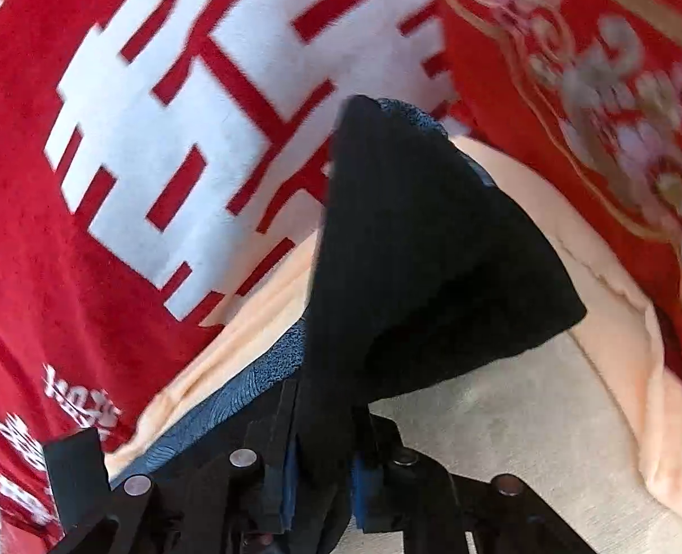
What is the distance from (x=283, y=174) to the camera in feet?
0.832

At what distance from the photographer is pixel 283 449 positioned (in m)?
0.077

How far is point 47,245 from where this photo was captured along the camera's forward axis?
24.1 cm

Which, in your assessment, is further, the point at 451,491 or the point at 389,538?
the point at 389,538

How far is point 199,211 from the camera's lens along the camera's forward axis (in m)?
0.253

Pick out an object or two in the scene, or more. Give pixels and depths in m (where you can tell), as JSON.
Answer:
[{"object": "pants", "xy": [419, 235]}, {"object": "cushion", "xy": [554, 426], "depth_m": 0.121}]

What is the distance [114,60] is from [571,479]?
0.373m

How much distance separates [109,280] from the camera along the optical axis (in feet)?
0.887

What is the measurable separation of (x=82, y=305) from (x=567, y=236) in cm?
40.7

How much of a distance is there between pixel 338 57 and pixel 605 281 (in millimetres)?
208

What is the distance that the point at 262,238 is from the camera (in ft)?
0.948

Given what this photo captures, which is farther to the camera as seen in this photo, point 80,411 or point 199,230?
point 80,411

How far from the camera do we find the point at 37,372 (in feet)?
1.112

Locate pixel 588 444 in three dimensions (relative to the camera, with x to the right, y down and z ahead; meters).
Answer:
(0.108, 0.068, 0.106)

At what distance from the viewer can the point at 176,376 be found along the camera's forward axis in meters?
0.369

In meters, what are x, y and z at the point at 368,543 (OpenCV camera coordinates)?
(0.018, 0.144, 0.146)

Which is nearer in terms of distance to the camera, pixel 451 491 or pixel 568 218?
pixel 451 491

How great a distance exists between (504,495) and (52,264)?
0.377 m
